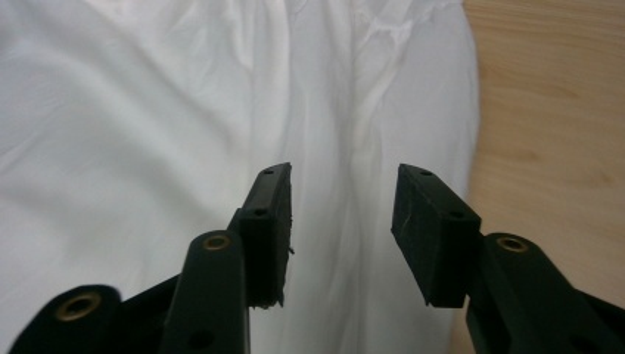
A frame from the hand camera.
Depth to the point at (413, 323), please.
=> 5.3 in.
Compute the depth difference, the point at (475, 46) minus the point at (584, 90).
=> 1.4 in.
Estimate the true distance between the point at (594, 174) and the point at (475, 46).
=> 4.7 in.
How far back from the lens is the point at (382, 306)?
=> 5.5 in.
Camera distance of the point at (594, 174)?
=> 6.4 in.
Estimate depth: the point at (466, 173).
=> 6.8 in.
From where this photo was taken, how far away is the point at (322, 36)?
=> 9.9 in.
I want to know how far the point at (382, 306) is from the point at (413, 323).
=> 0.6 in.
